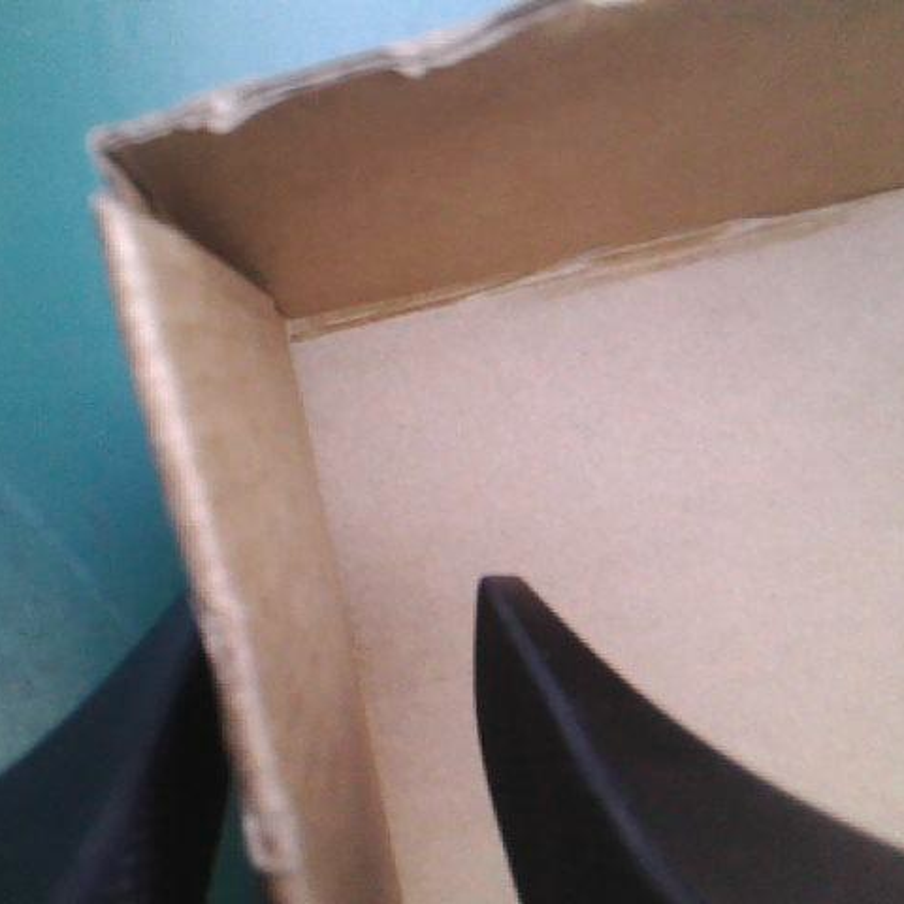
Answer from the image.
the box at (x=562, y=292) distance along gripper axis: 7 centimetres
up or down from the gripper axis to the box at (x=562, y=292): Up
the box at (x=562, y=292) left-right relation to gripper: Right
